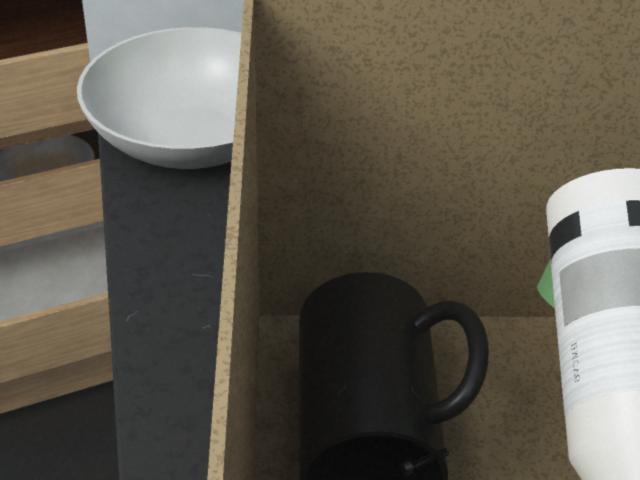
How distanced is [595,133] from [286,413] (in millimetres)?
226

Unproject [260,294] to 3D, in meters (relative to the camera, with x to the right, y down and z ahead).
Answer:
(-0.035, 0.032, 0.666)

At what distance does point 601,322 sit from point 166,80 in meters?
0.497

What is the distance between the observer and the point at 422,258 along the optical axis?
0.649m

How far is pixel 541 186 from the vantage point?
616mm

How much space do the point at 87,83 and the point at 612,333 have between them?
1.589 feet

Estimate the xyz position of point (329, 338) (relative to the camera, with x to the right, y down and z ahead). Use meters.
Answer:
(0.005, 0.050, 0.569)

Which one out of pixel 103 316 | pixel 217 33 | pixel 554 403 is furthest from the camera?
pixel 103 316

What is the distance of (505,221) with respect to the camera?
0.632m

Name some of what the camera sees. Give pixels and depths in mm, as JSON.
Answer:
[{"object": "bowl", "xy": [166, 96], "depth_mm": 848}]

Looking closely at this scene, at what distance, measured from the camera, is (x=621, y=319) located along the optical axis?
1.419ft

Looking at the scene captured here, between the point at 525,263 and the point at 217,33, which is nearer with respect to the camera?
the point at 525,263

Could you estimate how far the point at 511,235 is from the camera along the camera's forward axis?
63.9 centimetres

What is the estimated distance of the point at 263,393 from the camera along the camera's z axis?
2.067 ft

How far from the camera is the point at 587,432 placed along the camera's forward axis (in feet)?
1.393

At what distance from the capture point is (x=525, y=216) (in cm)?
63.0

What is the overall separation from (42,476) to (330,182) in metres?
1.280
